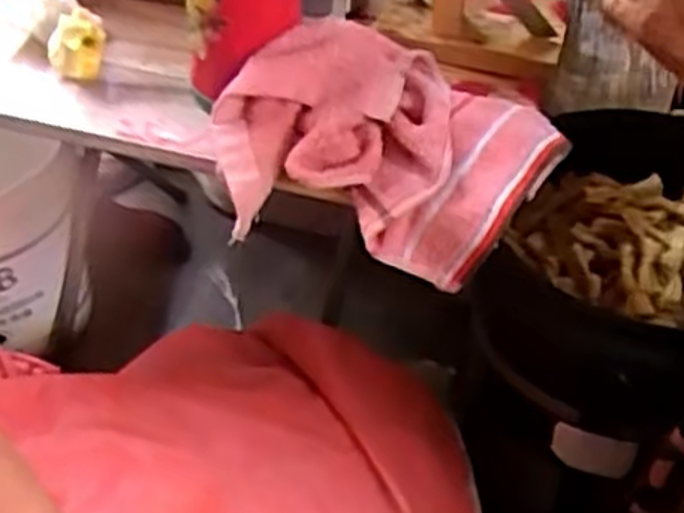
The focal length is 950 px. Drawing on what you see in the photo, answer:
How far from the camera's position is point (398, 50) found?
734 mm

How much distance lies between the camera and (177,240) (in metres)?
1.34

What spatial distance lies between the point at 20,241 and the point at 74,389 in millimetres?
251

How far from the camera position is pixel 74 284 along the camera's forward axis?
1.11 metres

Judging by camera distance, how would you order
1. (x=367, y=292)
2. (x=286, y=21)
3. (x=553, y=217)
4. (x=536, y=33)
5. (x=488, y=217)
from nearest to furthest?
(x=488, y=217) < (x=286, y=21) < (x=536, y=33) < (x=553, y=217) < (x=367, y=292)

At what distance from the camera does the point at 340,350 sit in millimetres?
896

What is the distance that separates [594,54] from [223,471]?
0.72 metres

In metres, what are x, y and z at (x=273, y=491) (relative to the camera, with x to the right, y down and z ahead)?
(-0.053, 0.183, 0.734)

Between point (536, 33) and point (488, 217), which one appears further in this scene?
point (536, 33)

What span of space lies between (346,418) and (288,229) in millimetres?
538

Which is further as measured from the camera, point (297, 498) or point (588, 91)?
point (588, 91)

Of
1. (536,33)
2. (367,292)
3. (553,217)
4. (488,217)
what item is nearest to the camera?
(488,217)

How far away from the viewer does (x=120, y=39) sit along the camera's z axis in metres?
0.78

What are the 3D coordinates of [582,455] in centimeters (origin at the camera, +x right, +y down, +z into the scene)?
(21.4, 17.6, 82.7)

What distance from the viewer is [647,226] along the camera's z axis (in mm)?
844

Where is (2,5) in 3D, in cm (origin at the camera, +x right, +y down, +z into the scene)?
(-27.2, -20.1, 77.7)

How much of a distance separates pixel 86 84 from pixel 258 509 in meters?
0.35

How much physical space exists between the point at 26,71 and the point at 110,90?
0.10m

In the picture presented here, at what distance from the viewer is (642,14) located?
643mm

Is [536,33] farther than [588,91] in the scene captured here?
No

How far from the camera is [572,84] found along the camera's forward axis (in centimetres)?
124.3

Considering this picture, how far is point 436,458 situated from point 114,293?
2.123 ft

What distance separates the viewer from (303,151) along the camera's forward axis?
627mm
